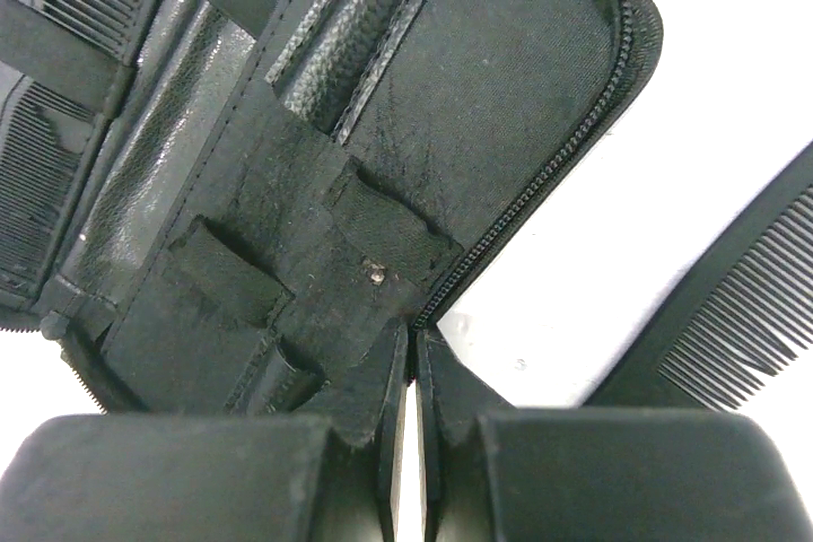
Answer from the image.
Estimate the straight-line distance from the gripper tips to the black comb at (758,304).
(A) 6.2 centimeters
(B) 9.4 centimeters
(B)
